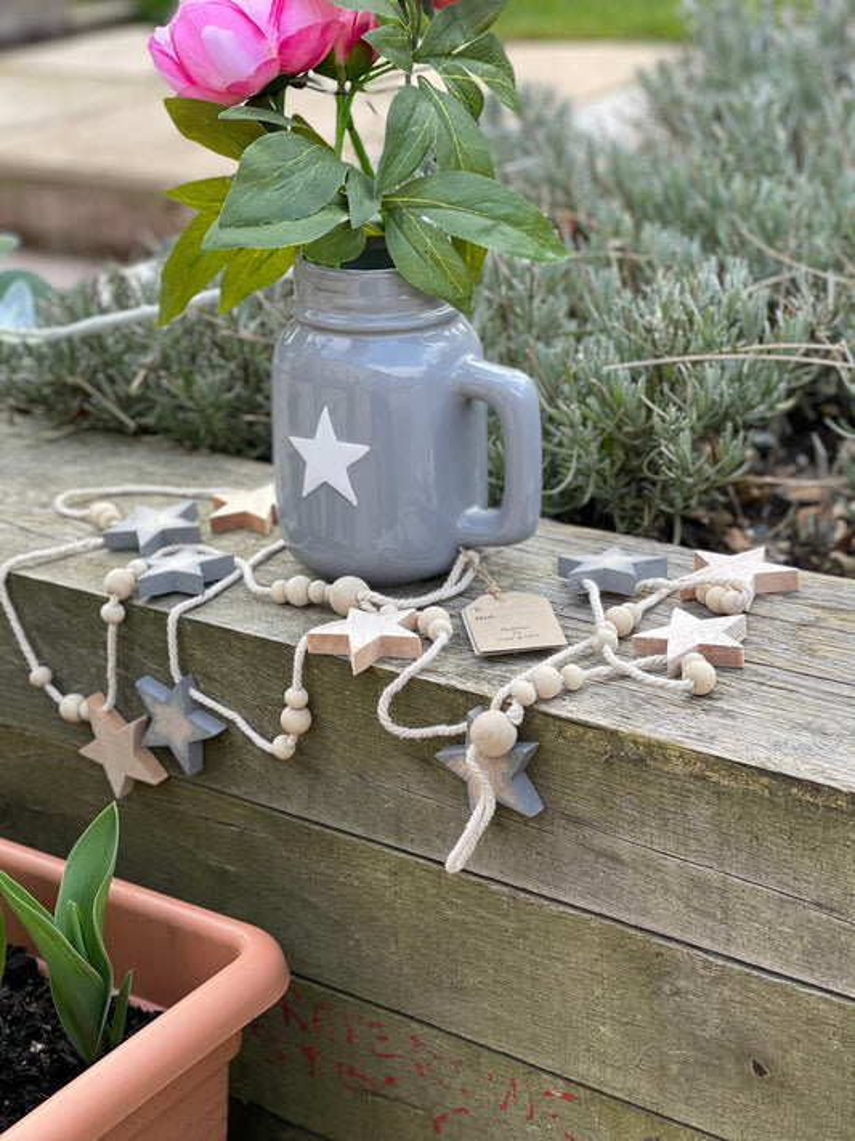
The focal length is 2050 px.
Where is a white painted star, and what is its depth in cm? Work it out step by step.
Location: (695, 639)
Endpoints: (632, 642), (743, 637)
Span in pixels = sqrt((743 - 632)^2 + (642 - 637)^2) = 111 px
Real span ≈ 4.5 cm
Depth = focal length * real span / span in pixels = 2050 * 4.5 / 111 = 83.1 cm
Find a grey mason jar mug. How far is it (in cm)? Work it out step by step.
Location: (392, 430)
Endpoints: (334, 270), (446, 568)
Span in pixels = sqrt((446 - 334)^2 + (568 - 270)^2) = 318 px
Real span ≈ 13.3 cm
Depth = focal length * real span / span in pixels = 2050 * 13.3 / 318 = 85.7 cm
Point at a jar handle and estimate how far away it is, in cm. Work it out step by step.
Location: (517, 451)
Endpoints: (501, 365), (510, 543)
Span in pixels = sqrt((510 - 501)^2 + (543 - 365)^2) = 178 px
Real span ≈ 7.4 cm
Depth = focal length * real span / span in pixels = 2050 * 7.4 / 178 = 85.2 cm
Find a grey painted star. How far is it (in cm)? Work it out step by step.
Location: (611, 570)
Endpoints: (559, 572), (666, 568)
Span in pixels = sqrt((666 - 559)^2 + (572 - 568)^2) = 107 px
Real span ≈ 4.6 cm
Depth = focal length * real span / span in pixels = 2050 * 4.6 / 107 = 88.1 cm
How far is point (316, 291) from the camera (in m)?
0.857
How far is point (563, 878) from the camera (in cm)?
82.9
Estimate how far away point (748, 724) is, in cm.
78.8
